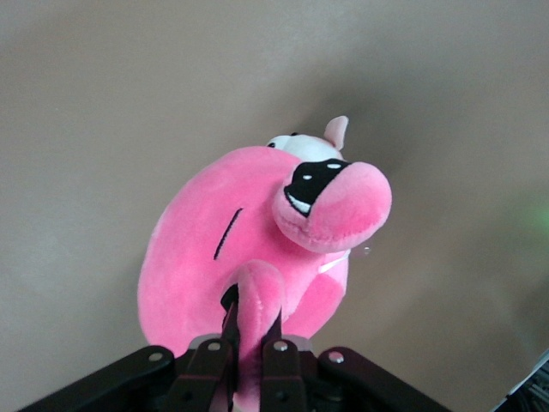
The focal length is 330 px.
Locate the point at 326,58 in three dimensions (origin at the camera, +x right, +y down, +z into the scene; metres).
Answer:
(0.081, -0.247, 0.543)

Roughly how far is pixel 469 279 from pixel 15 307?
31.24 inches

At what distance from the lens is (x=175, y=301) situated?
0.625 feet

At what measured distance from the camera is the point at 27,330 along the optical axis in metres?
0.507

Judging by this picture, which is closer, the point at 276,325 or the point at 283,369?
the point at 283,369

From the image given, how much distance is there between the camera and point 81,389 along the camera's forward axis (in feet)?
0.310

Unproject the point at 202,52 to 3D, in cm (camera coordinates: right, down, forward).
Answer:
(-11.4, -23.9, 50.4)

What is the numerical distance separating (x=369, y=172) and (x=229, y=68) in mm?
429

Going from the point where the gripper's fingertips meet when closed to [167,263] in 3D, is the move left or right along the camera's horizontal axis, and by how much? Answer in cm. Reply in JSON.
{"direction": "left", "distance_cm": 5.7}

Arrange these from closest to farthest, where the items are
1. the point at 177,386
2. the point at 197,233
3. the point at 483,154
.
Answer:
the point at 177,386, the point at 197,233, the point at 483,154

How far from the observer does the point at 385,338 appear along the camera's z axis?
635 millimetres

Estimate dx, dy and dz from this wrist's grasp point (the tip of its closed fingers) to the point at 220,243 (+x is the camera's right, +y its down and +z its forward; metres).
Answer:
(-0.023, -0.043, 0.030)

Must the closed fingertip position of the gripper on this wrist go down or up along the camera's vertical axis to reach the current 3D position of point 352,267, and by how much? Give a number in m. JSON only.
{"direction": "down", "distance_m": 0.042}

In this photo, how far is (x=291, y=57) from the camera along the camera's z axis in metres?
0.531

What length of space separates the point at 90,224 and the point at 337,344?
472 millimetres

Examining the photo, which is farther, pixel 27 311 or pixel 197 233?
pixel 27 311

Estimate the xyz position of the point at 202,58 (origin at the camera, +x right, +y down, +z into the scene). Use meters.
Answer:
(-0.114, -0.230, 0.505)

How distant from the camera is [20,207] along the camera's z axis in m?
0.483

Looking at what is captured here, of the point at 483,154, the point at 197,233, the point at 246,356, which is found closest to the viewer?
the point at 246,356

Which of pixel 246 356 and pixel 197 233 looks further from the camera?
pixel 197 233

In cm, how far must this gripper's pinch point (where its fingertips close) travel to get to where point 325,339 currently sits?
49.0

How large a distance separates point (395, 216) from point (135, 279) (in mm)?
459

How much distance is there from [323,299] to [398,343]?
1.794 feet

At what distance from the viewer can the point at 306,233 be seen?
0.490 feet

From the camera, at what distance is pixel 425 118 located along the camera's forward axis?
590 millimetres

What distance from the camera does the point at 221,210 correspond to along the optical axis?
0.206m

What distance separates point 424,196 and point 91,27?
1.976 ft
